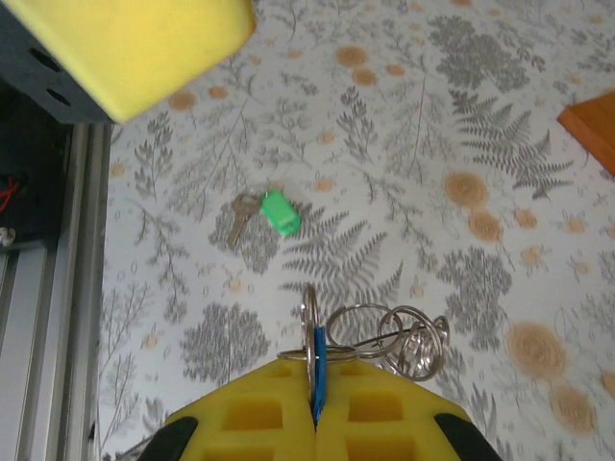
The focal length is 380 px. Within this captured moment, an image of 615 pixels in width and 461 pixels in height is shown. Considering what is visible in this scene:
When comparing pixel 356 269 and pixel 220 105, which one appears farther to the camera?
pixel 220 105

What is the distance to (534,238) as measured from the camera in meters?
0.320

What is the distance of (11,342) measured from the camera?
0.883 feet

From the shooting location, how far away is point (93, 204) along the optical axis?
336 mm

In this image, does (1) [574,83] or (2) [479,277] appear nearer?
(2) [479,277]

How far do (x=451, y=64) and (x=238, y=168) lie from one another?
284 millimetres

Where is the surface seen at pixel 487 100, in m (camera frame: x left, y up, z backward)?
(-0.195, 0.142, -0.408)

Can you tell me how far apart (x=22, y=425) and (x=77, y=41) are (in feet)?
0.926

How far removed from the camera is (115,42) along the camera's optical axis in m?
0.067

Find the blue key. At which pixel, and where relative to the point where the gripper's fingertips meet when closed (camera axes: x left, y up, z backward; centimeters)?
(320,361), offset (-0.1, 0.8, 1.6)

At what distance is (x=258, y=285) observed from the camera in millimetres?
294

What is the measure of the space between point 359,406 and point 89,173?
14.47 inches

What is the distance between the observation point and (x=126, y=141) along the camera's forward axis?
369 millimetres

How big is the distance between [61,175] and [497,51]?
1.639 ft

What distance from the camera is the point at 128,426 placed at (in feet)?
0.795

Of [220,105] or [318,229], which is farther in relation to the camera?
[220,105]

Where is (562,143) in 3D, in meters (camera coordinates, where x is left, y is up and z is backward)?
(-0.257, 0.088, -0.378)

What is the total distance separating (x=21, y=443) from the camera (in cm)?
23.9
